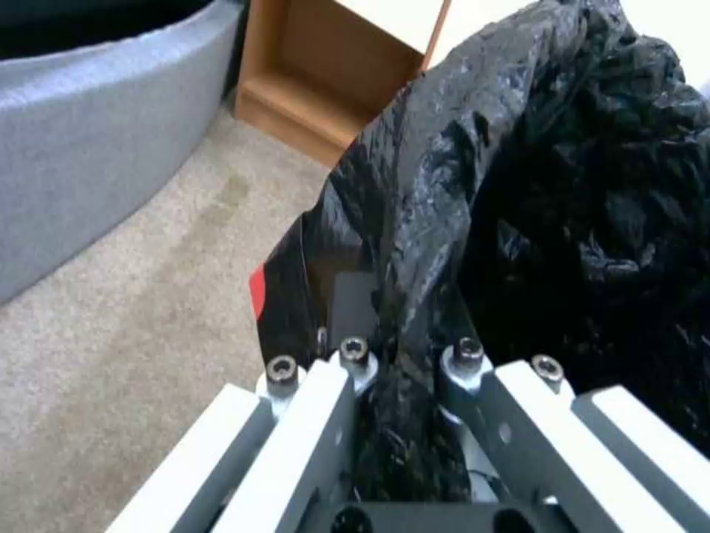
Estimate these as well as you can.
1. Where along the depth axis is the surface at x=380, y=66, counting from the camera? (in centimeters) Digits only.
106.7
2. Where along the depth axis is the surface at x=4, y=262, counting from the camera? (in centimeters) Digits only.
35.9
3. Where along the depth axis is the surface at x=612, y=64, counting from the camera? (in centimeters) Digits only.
15.6
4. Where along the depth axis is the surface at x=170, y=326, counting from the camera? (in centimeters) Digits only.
46.0
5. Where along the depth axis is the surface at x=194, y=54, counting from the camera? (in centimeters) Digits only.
56.1
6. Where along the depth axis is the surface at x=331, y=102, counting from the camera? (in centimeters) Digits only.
100.7
